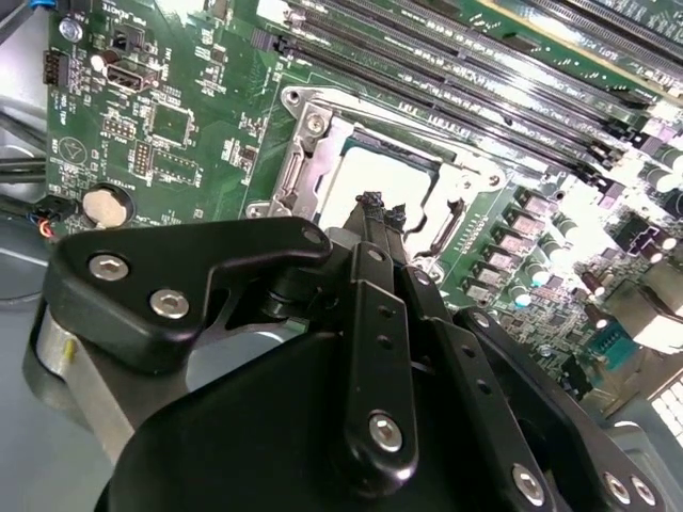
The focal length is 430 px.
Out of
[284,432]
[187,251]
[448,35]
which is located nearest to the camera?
[284,432]

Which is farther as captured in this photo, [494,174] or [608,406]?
[608,406]

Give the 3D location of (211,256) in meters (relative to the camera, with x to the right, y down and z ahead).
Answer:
(-0.026, 0.001, 0.086)

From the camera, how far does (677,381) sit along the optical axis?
7.77 inches

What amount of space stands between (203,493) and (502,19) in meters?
0.148

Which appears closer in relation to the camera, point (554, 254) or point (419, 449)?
point (419, 449)

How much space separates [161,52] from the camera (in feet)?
0.541

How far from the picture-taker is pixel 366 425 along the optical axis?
0.062m

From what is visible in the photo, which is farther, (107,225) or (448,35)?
(107,225)

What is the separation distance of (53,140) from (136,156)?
3.6cm

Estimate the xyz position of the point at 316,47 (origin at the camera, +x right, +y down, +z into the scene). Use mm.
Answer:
(-9, -78, 159)

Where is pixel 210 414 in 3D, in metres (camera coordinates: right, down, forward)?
(-0.019, 0.023, 0.061)

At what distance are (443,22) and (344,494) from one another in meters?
0.154

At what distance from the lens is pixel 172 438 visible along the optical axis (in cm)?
5.5

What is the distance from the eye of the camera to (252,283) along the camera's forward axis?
0.109 metres

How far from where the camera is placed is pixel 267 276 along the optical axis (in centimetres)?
10.6

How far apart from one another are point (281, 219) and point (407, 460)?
0.226ft

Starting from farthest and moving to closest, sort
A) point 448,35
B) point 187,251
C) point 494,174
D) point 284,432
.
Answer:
point 494,174, point 448,35, point 187,251, point 284,432

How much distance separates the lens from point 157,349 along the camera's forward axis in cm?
6.7

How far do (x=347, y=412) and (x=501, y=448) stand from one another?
1.07 inches

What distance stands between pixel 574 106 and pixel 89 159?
20.8cm

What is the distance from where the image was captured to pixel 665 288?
19.6 centimetres

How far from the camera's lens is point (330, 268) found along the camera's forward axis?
0.114 metres
